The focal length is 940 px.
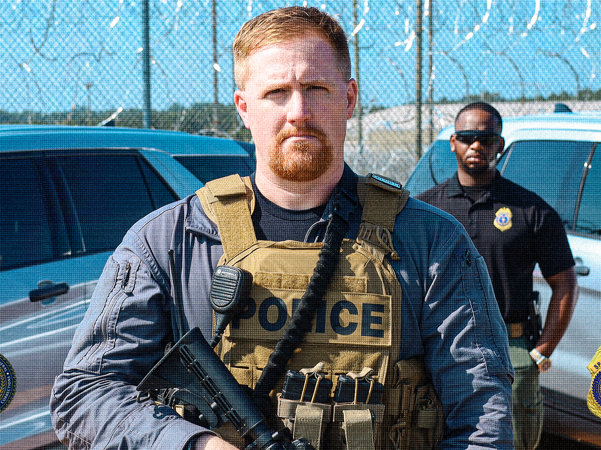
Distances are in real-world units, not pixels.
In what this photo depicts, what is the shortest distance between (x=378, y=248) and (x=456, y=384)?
10.6 inches

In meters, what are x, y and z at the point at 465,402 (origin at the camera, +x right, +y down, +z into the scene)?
(0.28, 0.30, 1.61)

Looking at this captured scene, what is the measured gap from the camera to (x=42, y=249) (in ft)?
12.1

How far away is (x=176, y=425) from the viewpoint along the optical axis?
153cm

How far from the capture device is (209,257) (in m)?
1.68

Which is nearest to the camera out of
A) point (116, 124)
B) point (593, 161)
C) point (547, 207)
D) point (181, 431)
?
point (181, 431)

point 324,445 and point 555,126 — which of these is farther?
point 555,126

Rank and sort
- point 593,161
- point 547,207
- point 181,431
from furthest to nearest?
point 593,161 → point 547,207 → point 181,431

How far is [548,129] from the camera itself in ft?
16.2

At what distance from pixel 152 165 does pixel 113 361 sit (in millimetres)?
2723

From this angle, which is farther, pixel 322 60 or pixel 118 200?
pixel 118 200

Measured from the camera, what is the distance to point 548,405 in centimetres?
452

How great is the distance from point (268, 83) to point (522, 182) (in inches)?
137

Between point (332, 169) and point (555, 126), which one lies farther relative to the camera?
point (555, 126)

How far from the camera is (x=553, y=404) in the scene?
4471 mm

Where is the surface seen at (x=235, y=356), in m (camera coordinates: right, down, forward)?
(-0.11, 0.23, 1.64)

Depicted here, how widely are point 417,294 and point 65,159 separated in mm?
2678

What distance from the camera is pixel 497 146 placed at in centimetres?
381

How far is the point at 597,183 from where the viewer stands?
4573 millimetres

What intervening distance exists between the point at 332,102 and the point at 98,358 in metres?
0.60

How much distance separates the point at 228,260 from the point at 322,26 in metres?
0.44

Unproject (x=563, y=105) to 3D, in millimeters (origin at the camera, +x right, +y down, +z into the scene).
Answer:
(1512, -687, 5471)

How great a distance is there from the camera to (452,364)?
1.63 meters
